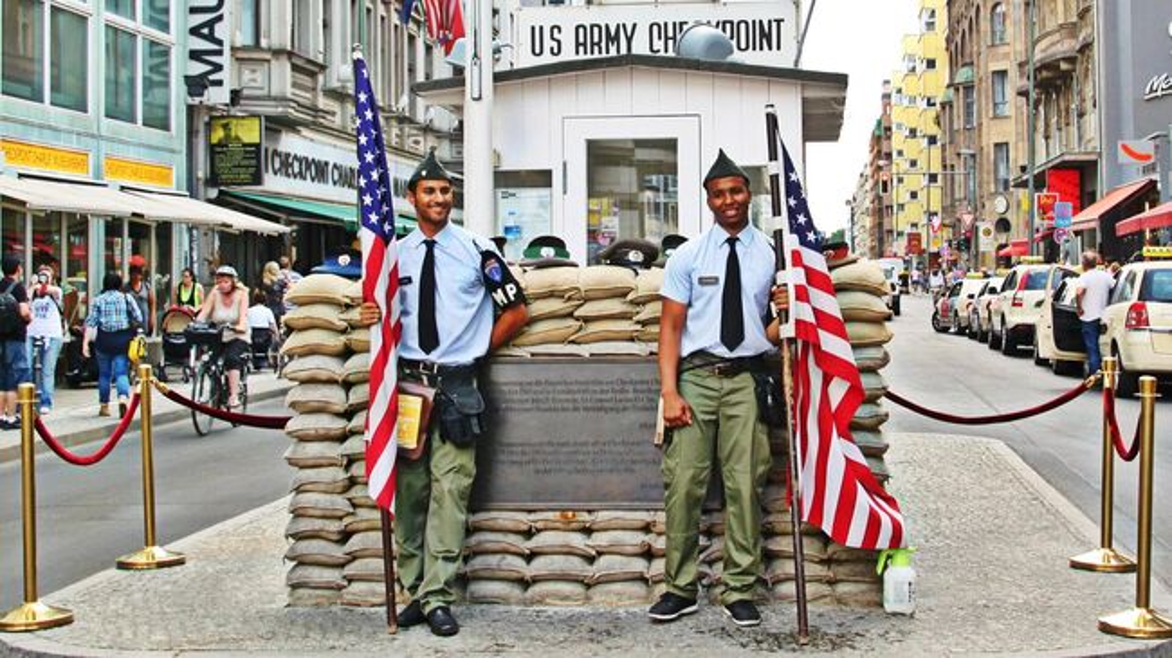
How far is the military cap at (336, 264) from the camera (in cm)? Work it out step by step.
Edge pixels: (312, 268), (361, 275)
Physical span ≈ 24.9 cm
Span in the image = sqrt((361 - 312)^2 + (275 - 268)^2) = 49 px
Focal length ≈ 1460 px
Depth = focal length * physical span / span in the image = 1460 * 24.9 / 49 = 741.9 cm
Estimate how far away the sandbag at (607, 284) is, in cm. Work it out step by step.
Edge pixels: (579, 282), (635, 282)
Physical span ≈ 27.1 cm
Span in the image = 635 - 579 = 56 px
Depth = focal length * physical span / span in the image = 1460 * 27.1 / 56 = 706.5 cm
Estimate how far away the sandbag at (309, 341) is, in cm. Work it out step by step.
Edge pixels: (281, 347), (346, 345)
Physical span ≈ 31.4 cm
Span in the image = sqrt((346 - 281)^2 + (347 - 345)^2) = 65 px
Depth = focal length * physical span / span in the image = 1460 * 31.4 / 65 = 705.3 cm
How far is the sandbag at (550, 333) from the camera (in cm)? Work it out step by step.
Edge pixels: (511, 343), (581, 323)
Physical span ≈ 35.1 cm
Span in the image = sqrt((581 - 511)^2 + (343 - 323)^2) = 73 px
Depth = focal length * physical span / span in the image = 1460 * 35.1 / 73 = 702.0 cm
